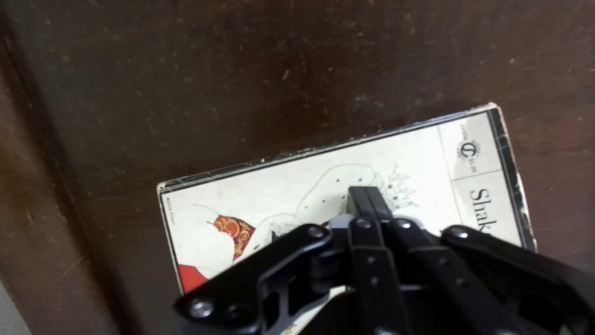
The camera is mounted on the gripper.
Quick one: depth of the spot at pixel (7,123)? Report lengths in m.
0.16
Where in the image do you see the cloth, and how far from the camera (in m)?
No cloth in view
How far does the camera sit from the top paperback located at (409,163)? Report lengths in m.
0.19
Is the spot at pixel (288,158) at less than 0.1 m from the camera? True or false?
False
